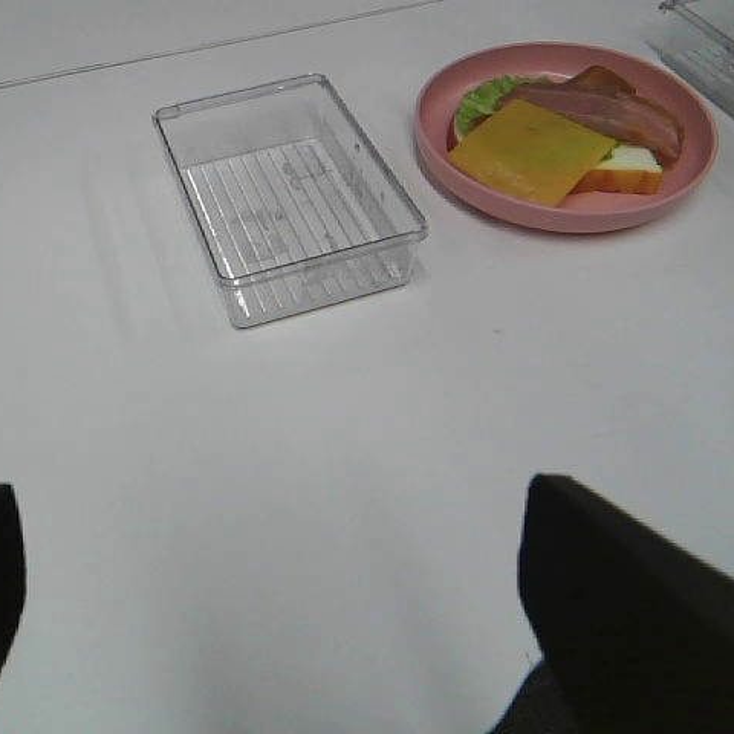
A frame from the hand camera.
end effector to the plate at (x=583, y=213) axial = 15.1 inches
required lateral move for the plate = right
